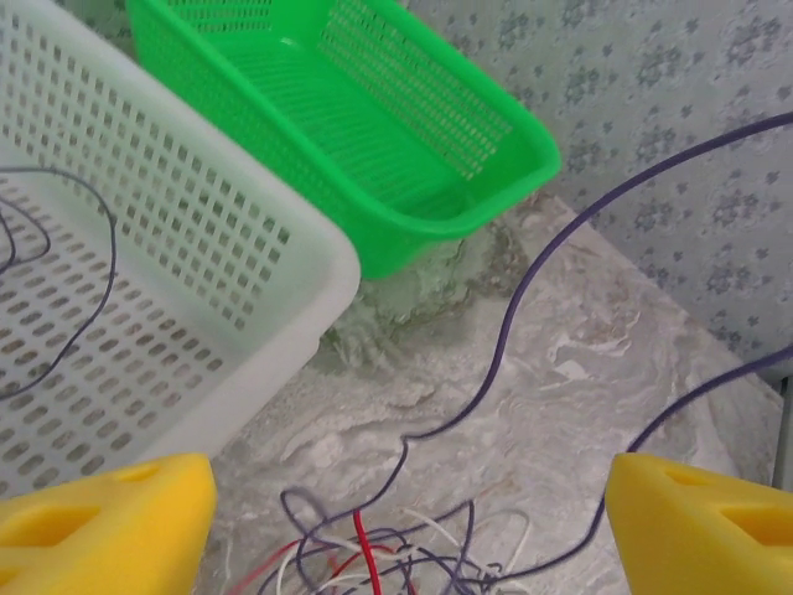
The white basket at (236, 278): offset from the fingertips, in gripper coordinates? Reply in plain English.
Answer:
In gripper coordinates, the offset from the fingertips to the white basket at (236, 278) is 99 mm to the left, 38 mm down and 186 mm forward.
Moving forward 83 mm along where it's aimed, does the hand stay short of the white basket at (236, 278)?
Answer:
yes
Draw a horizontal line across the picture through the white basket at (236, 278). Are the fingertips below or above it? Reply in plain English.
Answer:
The fingertips appear below the white basket at (236, 278) in the picture.
